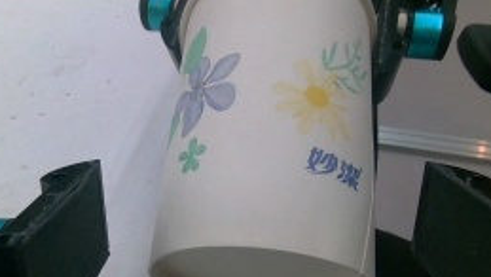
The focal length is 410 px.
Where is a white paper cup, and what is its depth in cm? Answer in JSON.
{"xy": [268, 143], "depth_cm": 7.8}
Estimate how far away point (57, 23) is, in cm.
39.4
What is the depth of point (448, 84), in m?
1.376
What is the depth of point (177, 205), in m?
0.081
